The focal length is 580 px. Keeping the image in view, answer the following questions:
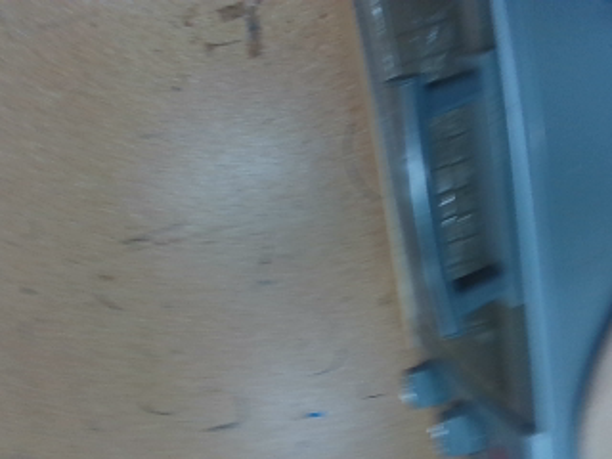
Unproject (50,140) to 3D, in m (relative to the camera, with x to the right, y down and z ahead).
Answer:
(-0.225, -0.074, 0.501)

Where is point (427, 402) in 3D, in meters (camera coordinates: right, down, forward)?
(0.089, 0.138, 0.463)

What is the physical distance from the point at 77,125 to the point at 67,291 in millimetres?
155

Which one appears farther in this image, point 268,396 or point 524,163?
point 268,396

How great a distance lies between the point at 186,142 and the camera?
511 mm

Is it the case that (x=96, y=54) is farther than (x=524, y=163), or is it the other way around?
(x=96, y=54)

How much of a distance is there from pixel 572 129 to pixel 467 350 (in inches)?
7.57

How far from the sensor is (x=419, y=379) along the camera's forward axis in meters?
0.462

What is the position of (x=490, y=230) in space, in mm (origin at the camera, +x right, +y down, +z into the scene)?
(93, 2, 310)

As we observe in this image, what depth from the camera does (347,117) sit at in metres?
0.515

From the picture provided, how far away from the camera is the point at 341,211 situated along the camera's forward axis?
54.1cm

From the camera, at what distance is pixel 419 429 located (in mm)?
622

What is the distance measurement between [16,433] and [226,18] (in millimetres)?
450

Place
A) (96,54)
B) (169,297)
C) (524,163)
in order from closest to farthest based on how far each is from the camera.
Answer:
(524,163)
(96,54)
(169,297)

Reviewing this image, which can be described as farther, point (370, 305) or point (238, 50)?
point (370, 305)

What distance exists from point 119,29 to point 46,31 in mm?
57

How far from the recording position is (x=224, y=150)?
51.6 centimetres

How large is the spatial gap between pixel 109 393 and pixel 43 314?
0.333 feet

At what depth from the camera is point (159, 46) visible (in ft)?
1.594

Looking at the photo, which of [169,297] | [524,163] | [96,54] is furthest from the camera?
[169,297]

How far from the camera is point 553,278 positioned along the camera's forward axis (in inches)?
11.92

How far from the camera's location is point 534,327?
31.5 cm

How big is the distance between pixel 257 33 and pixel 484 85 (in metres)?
0.265
